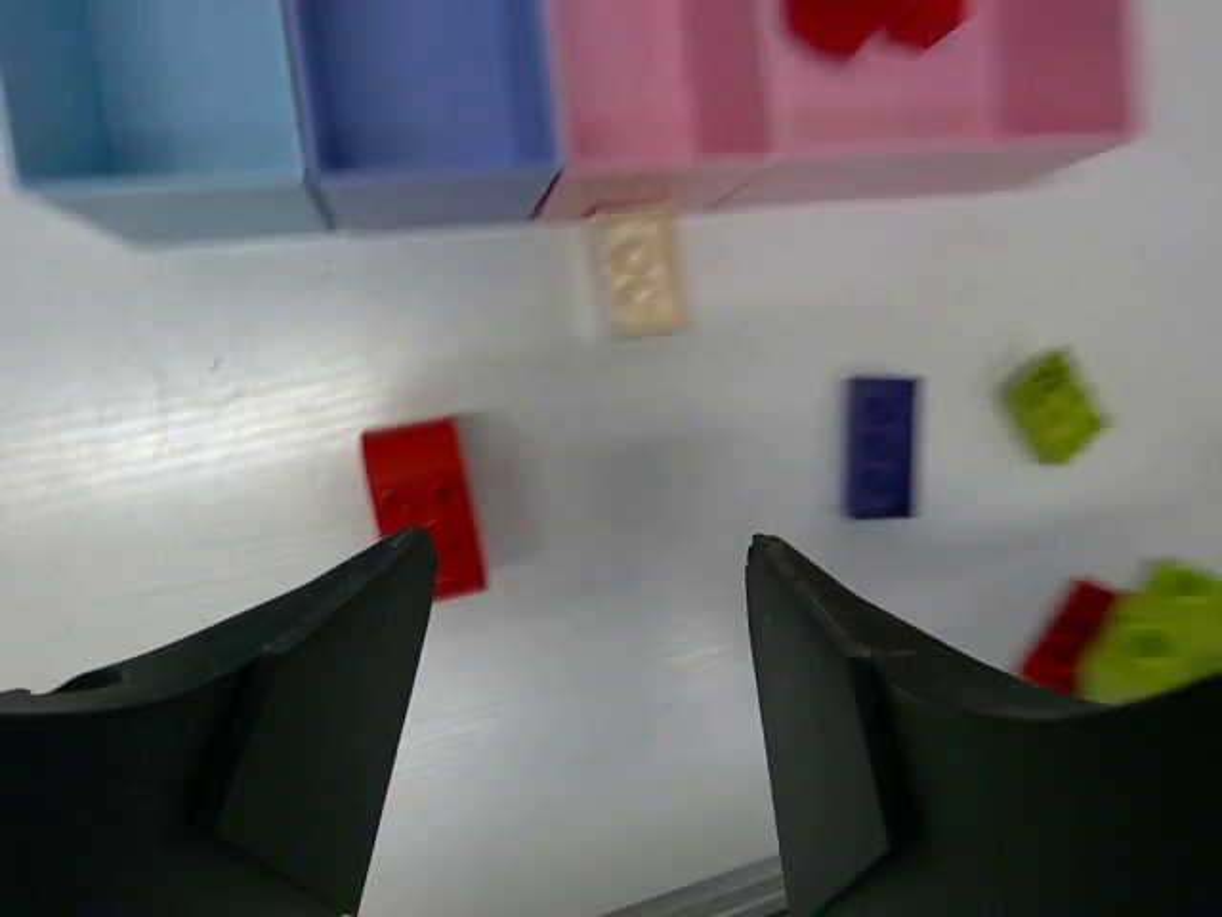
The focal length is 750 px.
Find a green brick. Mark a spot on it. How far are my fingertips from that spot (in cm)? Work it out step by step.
Where the fingertips would meet: at (580, 549), depth ≈ 14.9 cm
Green brick: at (1058, 419), depth ≈ 34.6 cm
Forward = object depth − fingertip depth = 34.6 − 14.9 = 19.7 cm
Right of the fingertips ≈ 21.5 cm
Down from the fingertips ≈ -3.8 cm
Straight-line distance = √(forward² + right² + down²) = √(19.7² + 21.5² + (-3.8)²) = 29.4 cm
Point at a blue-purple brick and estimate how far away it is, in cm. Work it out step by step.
Location: (881, 476)
Edges: (883, 379), (883, 518)
Size in the image = 518 − 379 = 139 px
True size ≈ 6.3 cm
Depth = focal length × true size / size in the image = 750 × 6.3 / 139 = 34.0 cm
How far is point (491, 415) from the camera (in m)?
0.302
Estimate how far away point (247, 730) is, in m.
0.076
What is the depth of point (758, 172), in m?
0.260
